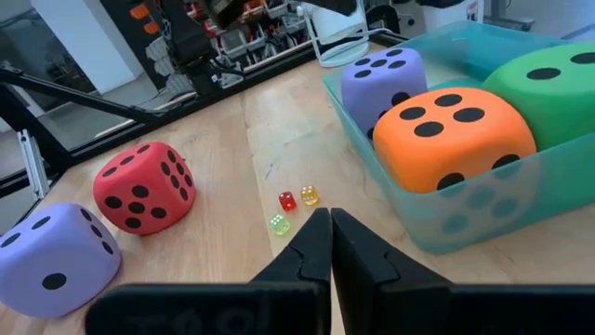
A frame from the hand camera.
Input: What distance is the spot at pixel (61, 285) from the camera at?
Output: 295 mm
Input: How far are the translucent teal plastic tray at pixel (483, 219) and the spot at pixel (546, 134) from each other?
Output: 65 mm
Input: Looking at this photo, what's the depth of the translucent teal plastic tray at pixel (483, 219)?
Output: 201 mm
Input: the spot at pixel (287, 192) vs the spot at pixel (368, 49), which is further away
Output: the spot at pixel (368, 49)
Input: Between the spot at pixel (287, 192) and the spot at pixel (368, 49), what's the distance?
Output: 432 mm
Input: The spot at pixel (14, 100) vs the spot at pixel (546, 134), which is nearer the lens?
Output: the spot at pixel (546, 134)
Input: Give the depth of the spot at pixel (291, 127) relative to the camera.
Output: 482 mm
